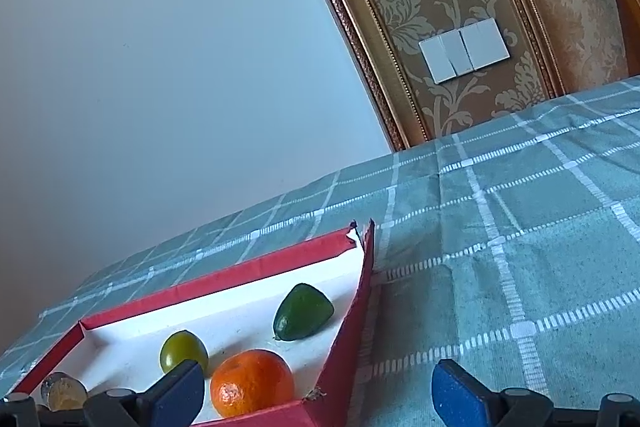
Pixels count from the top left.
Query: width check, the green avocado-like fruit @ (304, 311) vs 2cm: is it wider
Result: yep
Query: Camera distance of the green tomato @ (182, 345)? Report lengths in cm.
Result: about 27.8cm
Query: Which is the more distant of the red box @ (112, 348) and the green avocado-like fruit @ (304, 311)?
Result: the red box
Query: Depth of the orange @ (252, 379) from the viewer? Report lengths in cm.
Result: about 22.7cm
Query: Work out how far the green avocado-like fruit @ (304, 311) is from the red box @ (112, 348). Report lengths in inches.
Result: about 9.6in
